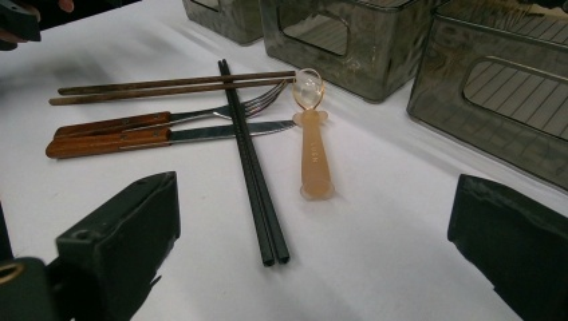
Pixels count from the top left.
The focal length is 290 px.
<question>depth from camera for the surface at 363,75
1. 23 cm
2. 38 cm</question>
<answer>1. 23 cm</answer>
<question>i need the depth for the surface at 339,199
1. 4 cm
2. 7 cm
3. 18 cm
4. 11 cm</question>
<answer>3. 18 cm</answer>
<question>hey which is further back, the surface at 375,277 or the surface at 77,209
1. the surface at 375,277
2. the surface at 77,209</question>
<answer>2. the surface at 77,209</answer>
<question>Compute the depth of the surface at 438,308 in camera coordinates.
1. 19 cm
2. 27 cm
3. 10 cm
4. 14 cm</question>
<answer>4. 14 cm</answer>
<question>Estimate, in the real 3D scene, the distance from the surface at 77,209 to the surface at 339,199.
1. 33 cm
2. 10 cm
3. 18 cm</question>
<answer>3. 18 cm</answer>
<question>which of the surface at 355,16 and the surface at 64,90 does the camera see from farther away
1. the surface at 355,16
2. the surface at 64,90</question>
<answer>2. the surface at 64,90</answer>
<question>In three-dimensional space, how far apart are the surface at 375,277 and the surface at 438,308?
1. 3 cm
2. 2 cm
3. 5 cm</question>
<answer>1. 3 cm</answer>
